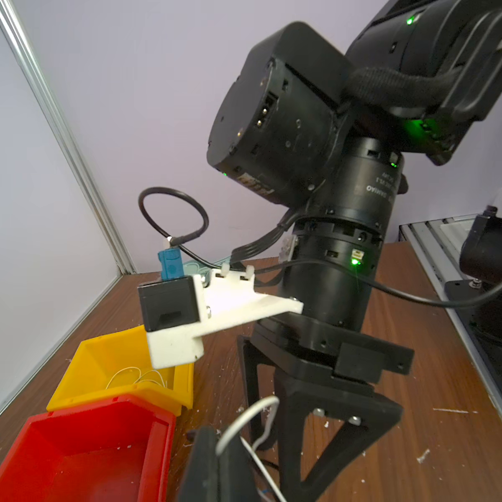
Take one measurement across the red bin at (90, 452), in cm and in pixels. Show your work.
True size: about 18.8 cm
Edges: (10, 448), (170, 448)
Size in pixels = 170 - 10 = 160 px
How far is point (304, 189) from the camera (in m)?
0.149
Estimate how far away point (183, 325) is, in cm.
14.6
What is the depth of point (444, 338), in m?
0.365
